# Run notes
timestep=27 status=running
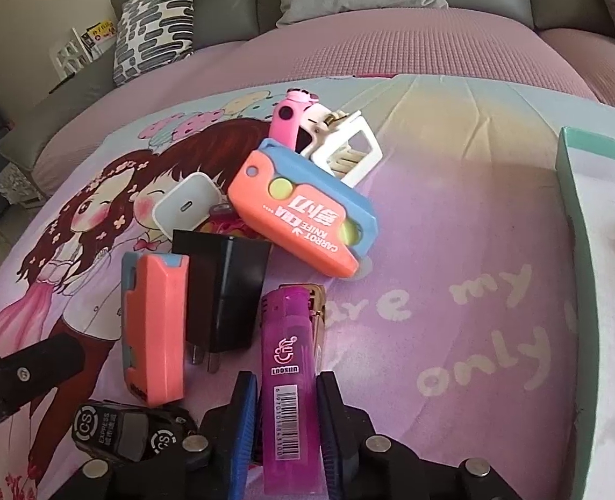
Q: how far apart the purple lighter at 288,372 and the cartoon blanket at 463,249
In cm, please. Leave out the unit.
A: 10.3
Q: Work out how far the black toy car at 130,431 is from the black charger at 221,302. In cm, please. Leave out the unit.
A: 6.9
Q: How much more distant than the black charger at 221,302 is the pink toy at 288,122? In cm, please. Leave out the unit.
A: 4.3
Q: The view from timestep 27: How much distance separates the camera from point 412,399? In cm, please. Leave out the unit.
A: 11.4
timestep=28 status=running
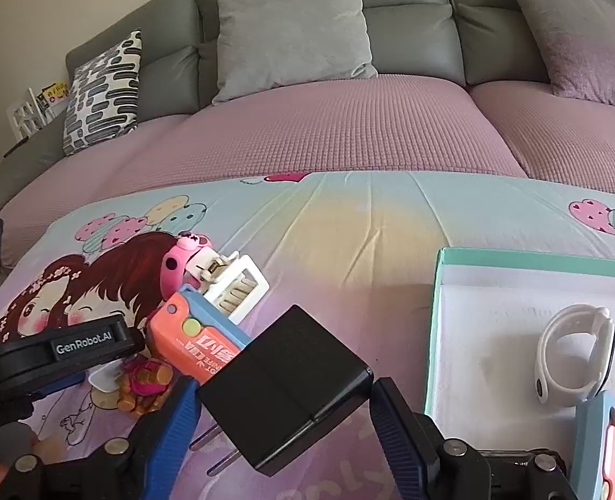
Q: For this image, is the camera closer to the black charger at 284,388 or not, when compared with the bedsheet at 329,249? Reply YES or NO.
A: YES
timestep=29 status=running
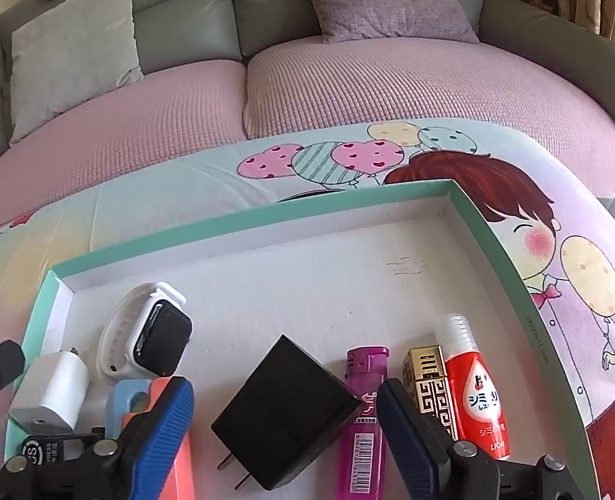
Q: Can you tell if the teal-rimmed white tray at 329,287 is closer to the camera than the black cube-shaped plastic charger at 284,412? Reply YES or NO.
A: NO
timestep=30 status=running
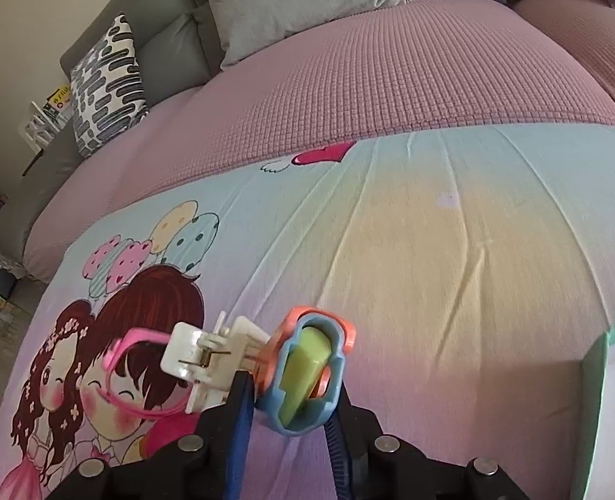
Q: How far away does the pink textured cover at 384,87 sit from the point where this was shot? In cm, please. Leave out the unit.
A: 29.2
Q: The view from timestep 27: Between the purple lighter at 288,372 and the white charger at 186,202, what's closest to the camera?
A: purple lighter
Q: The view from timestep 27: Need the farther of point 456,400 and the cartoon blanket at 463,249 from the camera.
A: cartoon blanket at 463,249
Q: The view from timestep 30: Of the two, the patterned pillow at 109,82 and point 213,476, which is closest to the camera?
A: point 213,476
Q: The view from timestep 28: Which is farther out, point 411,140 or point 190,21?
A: point 190,21
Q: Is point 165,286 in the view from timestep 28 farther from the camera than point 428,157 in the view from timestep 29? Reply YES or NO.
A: NO
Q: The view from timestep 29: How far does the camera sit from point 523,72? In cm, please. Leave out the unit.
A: 49.2
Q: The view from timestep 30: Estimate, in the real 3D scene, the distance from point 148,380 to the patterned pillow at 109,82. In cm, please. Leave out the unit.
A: 94.5
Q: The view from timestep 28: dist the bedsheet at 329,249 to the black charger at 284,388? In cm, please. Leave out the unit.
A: 16.5
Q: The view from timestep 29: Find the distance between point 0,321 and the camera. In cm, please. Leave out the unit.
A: 19.7
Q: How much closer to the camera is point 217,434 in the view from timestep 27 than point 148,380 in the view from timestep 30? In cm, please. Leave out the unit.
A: 10.7
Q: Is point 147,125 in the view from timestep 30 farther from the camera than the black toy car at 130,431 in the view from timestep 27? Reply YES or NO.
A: YES
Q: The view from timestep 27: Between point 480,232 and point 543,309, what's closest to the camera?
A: point 543,309
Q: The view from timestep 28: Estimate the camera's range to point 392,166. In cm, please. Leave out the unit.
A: 37.6
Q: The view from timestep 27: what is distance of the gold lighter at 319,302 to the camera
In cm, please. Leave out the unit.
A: 13.9
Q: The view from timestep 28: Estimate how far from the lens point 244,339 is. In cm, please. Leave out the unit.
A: 18.5
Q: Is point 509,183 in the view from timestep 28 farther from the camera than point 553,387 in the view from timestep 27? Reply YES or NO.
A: YES
